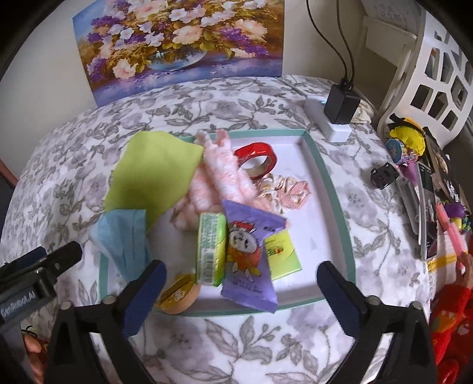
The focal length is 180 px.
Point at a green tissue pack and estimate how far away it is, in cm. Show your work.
Location: (211, 248)
Opposite edges: (209, 285), (212, 212)
Span in the image = sqrt((212 - 209)^2 + (285 - 212)^2) = 73 px
Real span: about 6.3 cm
Distance from the camera = focal length * real span / span in the image = 180 * 6.3 / 73 = 15.5 cm
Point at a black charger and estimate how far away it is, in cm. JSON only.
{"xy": [340, 109], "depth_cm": 23.1}
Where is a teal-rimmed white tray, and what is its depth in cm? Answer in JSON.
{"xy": [340, 213], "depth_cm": 19.3}
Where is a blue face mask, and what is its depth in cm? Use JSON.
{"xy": [124, 239], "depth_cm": 15.2}
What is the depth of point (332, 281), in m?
0.083
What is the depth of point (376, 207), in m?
0.224
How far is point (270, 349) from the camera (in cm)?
15.2
